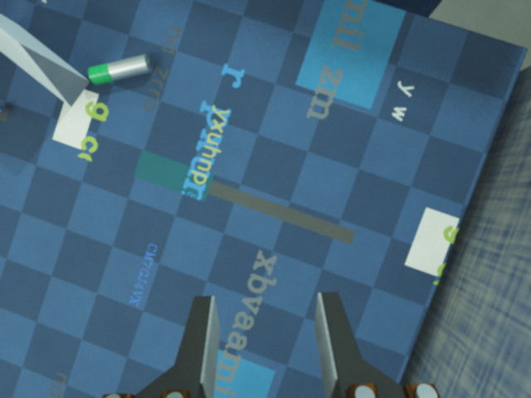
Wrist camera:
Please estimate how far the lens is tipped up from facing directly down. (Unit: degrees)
Around 4°
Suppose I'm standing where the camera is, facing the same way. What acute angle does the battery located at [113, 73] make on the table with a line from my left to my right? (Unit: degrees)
Around 11°
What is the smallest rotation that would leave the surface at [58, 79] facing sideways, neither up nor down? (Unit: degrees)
Around 0°
